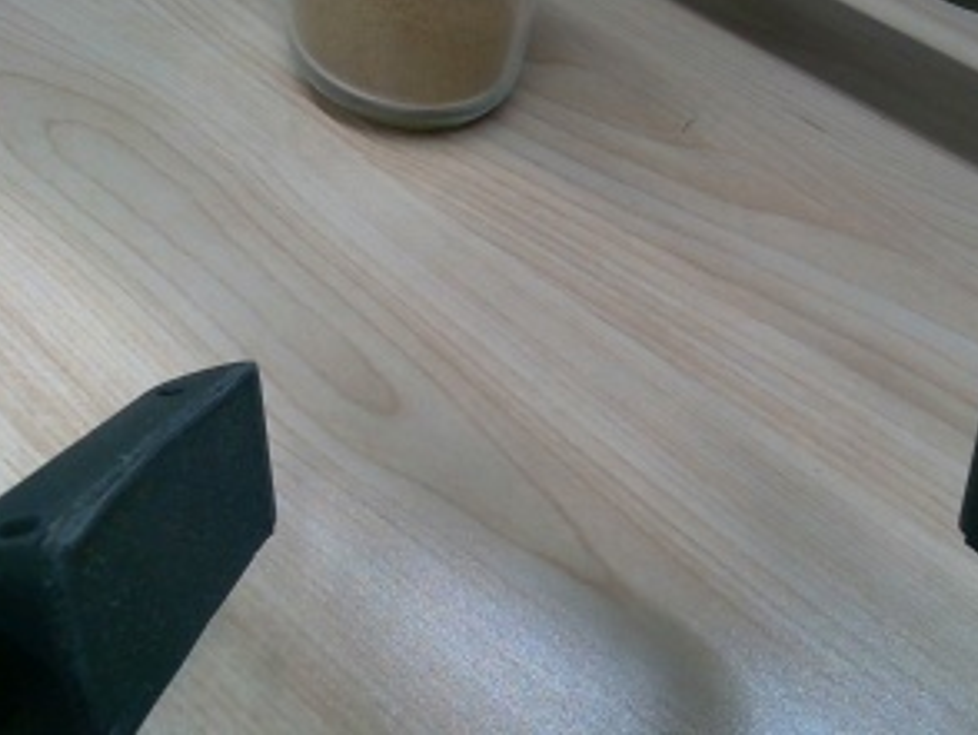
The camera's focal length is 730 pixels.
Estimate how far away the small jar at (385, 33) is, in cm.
10.8
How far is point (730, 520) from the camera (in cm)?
8.2
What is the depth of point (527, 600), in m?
0.071
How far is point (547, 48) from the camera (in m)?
0.140
